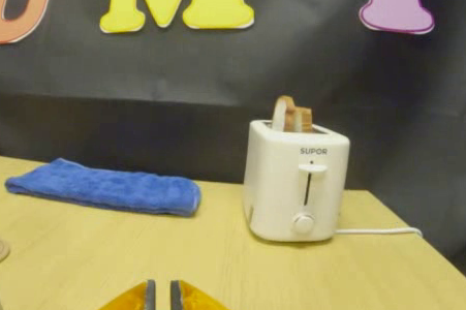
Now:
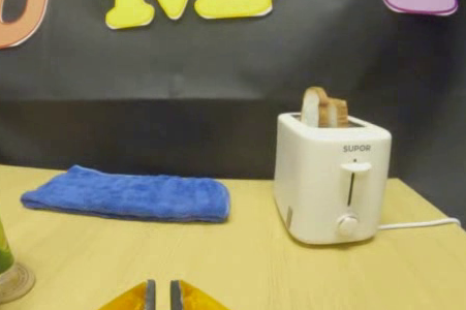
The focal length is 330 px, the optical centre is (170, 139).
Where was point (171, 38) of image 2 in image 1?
[158, 45]
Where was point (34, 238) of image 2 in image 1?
[12, 217]
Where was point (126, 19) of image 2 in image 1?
[119, 24]
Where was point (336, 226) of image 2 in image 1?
[292, 224]
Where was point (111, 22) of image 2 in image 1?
[104, 26]
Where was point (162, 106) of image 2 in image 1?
[145, 108]
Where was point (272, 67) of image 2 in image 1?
[250, 77]
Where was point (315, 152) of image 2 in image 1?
[275, 153]
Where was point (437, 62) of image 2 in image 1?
[411, 79]
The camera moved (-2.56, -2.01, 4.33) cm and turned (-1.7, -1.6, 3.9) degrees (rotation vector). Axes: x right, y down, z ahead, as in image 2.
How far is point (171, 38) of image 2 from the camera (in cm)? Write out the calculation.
Match in image 1: (158, 45)
Lens distortion: too large to triangulate
Estimated depth ≈ 63.3 cm
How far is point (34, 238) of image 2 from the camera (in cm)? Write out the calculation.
Match in image 1: (12, 217)
Lens distortion: too large to triangulate
Estimated depth ≈ 43.0 cm
